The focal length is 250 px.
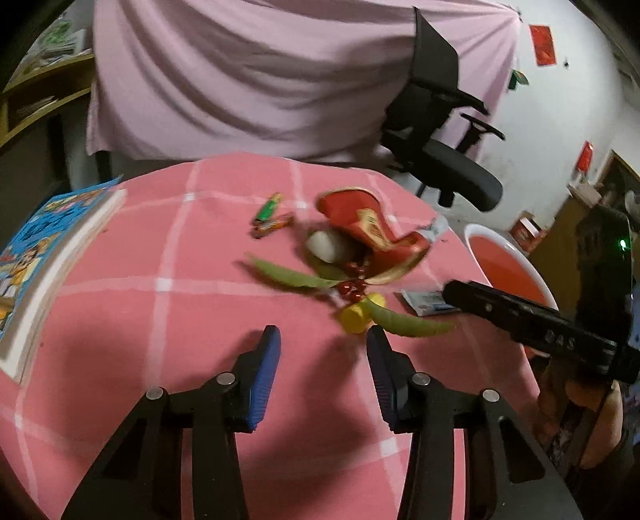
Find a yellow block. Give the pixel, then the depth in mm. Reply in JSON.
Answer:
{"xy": [354, 318], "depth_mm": 135}

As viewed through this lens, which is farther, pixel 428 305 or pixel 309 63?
pixel 309 63

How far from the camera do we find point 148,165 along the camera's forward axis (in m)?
0.773

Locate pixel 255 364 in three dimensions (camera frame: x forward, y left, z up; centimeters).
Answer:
(8.5, 2.5, -3.6)

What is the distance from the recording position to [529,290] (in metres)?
0.381

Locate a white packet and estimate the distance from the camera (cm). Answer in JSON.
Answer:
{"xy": [426, 302], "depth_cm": 17.4}

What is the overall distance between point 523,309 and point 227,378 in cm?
15.3

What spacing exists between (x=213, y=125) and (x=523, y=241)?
2.588 meters

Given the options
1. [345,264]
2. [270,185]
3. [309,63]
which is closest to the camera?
[345,264]

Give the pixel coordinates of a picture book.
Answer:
(44, 256)

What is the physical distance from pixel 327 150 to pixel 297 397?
1016mm

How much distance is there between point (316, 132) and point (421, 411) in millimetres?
1007

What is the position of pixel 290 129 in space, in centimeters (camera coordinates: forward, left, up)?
(83.2, 11.9, 54.3)

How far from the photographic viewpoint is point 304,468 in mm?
81

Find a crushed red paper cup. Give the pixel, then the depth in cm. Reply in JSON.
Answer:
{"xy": [370, 230], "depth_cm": 16.0}

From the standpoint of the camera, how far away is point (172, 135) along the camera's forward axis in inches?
26.18

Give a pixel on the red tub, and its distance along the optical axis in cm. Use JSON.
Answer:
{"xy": [508, 264], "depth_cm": 41.6}

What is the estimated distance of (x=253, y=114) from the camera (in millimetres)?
738

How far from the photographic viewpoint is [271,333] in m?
0.108

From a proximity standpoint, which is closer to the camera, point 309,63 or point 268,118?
point 309,63

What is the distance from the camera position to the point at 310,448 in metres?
0.089

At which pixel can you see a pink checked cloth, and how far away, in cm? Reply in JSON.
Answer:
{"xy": [168, 248], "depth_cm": 14.4}

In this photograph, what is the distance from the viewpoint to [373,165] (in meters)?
1.058
